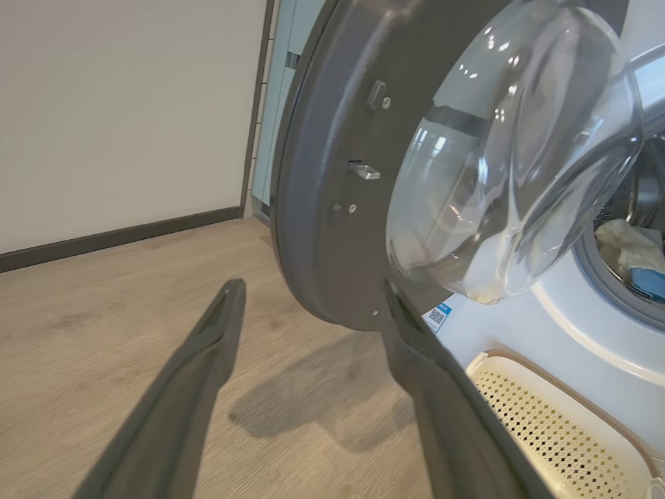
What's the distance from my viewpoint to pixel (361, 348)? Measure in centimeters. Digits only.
76.9
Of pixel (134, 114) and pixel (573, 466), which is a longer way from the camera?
pixel (134, 114)
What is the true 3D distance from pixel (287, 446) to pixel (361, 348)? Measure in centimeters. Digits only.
27.9
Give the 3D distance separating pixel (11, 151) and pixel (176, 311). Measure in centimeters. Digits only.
45.3
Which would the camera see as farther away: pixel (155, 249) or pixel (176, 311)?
pixel (155, 249)
